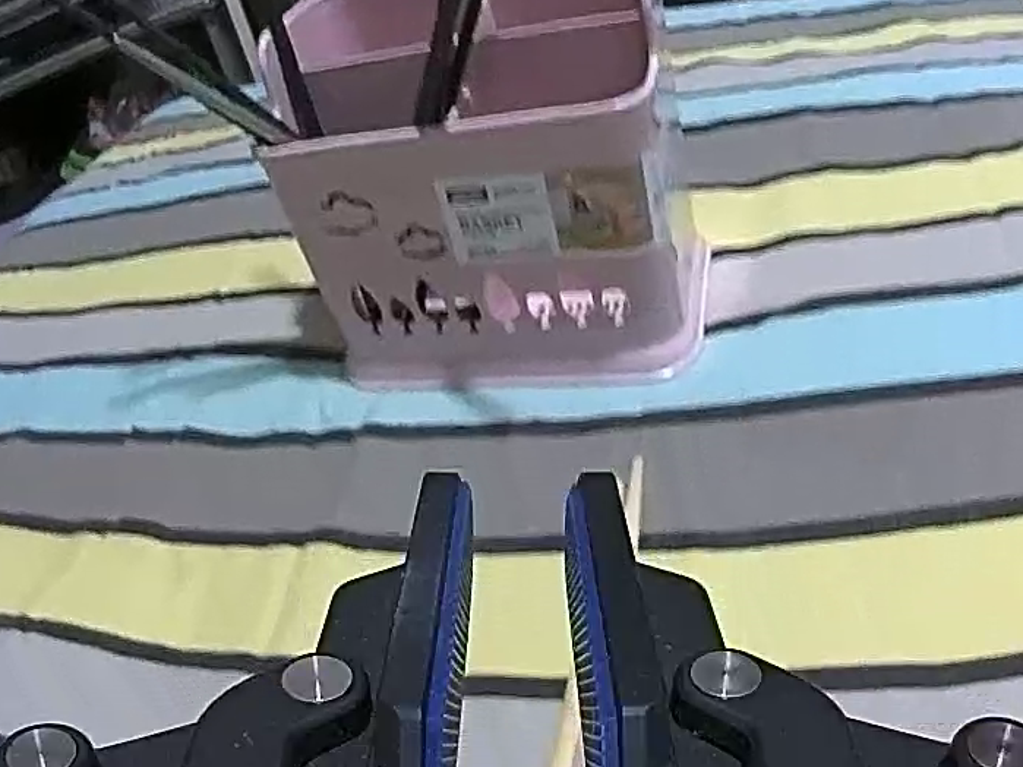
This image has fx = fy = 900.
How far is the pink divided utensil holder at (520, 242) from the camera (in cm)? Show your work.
Actual span ≈ 14.0 cm
Opposite edges: (287, 214), (675, 146)
Span in pixels = √((675 - 287)² + (214 - 146)²) = 394 px
Depth = focal length · actual span / span in pixels = 900 · 14.0 / 394 = 32.0 cm
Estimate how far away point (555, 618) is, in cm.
24.9
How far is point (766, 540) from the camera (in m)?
0.251
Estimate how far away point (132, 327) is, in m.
0.440
